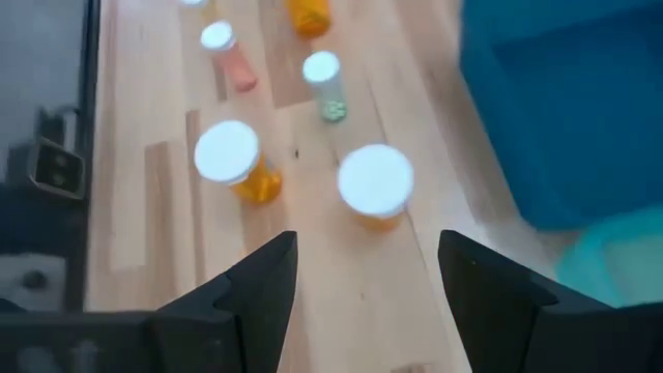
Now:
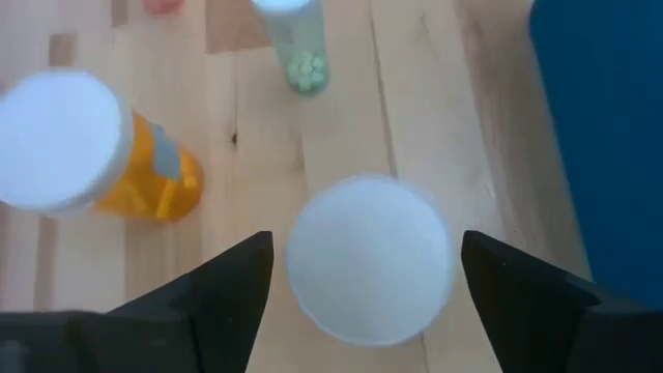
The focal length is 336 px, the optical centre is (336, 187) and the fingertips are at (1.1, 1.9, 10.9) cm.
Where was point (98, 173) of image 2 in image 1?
[249, 166]
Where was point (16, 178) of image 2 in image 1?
[210, 169]
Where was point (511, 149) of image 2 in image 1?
[461, 142]
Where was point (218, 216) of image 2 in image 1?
[292, 199]
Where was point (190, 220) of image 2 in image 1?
[277, 202]
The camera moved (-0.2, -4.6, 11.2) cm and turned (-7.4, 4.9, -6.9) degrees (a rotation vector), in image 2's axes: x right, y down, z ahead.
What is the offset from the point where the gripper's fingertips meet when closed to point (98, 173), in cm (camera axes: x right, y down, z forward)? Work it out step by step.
Same point in image 1: (249, 166)
Lens distortion: small
Corrected for the turn = (249, 166) rotated by (7.4, -4.9, 6.9) degrees = (222, 108)
Parallax in x = 222 - 98 = 124 px
Pixels from centre = 222 - 336 = -114 px
Depth = (focal length * move right - pixels from centre * move ahead) / parallax = (336 * (-0.2) - (-114) * 11.2) / 124 = (-67.2 - (-1276.8)) / 124 = 1209.6 / 124 = 9.8 cm
Right of the camera = (x - centre x) * depth / focal length = (98 - 336) * 9.8 / 336 = -6.9 cm
Down from the camera = (y - centre y) * depth / focal length = (173 - 187) * 9.8 / 336 = -0.4 cm
From the fingertips = (right, down, depth) - fingertips = (-6.9, -0.4, 9.8) - (1.1, 1.9, 10.9) = (-8.0, -2.3, -1.1) cm
Between the fingers? no
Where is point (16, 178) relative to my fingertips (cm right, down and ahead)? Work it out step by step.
Same point in image 1: (210, 169)
Lens distortion: small
Corrected for the turn = (210, 169) rotated by (7.4, -4.9, 6.9) degrees = (179, 106)
Parallax in x = 179 - 16 = 163 px
Pixels from centre = 179 - 336 = -157 px
Depth = (focal length * move right - pixels from centre * move ahead) / parallax = (336 * (-0.2) - (-157) * 11.2) / 163 = (-67.2 - (-1758.4)) / 163 = 1691.2 / 163 = 10.4 cm
Right of the camera ~ -10.1 cm
Down from the camera ~ -0.3 cm
From the fingertips = (right, down, depth) - fingertips = (-10.1, -0.3, 10.4) - (1.1, 1.9, 10.9) = (-11.2, -2.2, -0.5) cm
Between the fingers? no
